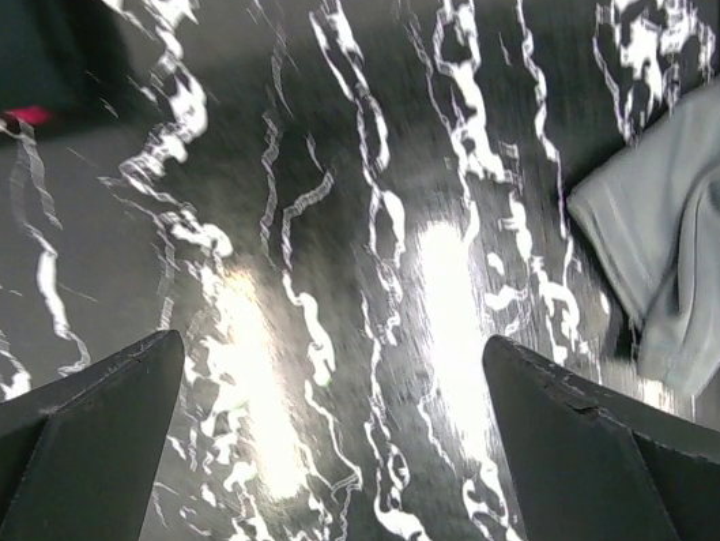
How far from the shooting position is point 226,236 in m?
0.293

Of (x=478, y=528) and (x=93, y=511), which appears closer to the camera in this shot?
(x=93, y=511)

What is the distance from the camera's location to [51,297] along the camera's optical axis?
0.290 meters

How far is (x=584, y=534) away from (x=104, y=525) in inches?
3.49

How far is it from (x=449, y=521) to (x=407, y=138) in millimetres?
232

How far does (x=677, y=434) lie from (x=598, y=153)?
0.818ft

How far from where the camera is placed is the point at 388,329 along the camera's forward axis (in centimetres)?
30.6

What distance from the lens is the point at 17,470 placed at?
0.071 metres

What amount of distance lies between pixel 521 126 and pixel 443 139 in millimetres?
44

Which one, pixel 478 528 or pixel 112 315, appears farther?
pixel 478 528

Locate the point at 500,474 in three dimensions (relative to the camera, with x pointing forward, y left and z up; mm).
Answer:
(325, -86, -125)

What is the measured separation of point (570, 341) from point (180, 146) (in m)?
0.248

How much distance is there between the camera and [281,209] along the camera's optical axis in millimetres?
293

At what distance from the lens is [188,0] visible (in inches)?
10.79

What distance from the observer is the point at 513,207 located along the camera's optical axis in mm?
301

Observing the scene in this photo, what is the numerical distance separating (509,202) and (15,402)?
0.263m

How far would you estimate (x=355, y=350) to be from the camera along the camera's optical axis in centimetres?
30.7

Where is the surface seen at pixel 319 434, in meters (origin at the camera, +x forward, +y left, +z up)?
(0.313, 0.024, -0.097)

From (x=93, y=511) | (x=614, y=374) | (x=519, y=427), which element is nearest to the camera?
(x=93, y=511)

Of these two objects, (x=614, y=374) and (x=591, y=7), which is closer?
(x=591, y=7)

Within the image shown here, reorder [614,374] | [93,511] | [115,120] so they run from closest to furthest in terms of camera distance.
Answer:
[93,511] → [115,120] → [614,374]

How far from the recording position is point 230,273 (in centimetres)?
29.6

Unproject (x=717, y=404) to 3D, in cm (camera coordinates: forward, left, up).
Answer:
(32.7, -21.8, -8.1)
